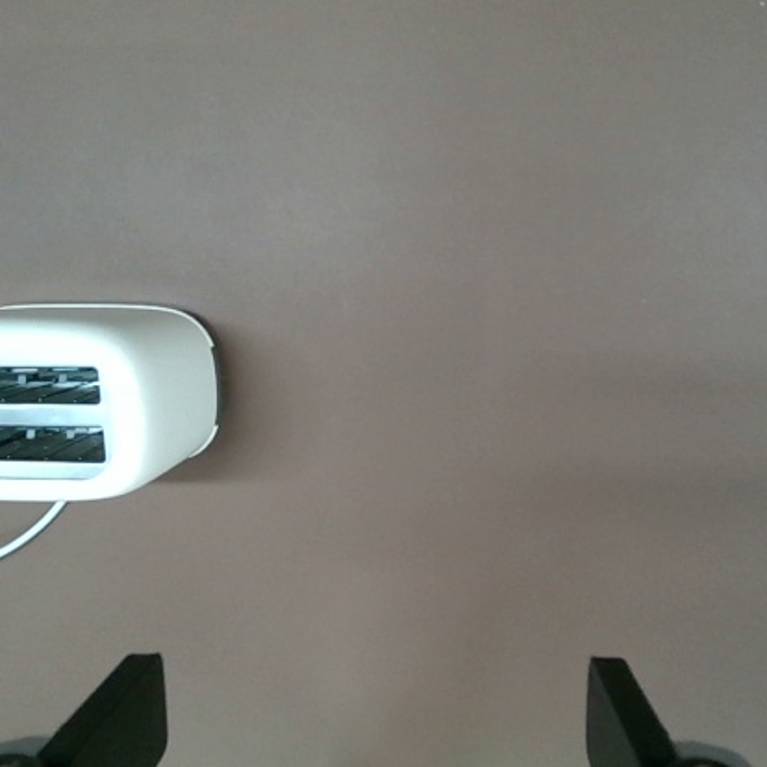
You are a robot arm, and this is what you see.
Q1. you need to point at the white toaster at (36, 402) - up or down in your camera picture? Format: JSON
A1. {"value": "up"}

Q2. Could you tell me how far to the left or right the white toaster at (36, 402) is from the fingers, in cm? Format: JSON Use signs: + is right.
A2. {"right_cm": -26.2}

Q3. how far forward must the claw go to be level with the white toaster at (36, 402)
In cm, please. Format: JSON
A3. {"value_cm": 34.5}

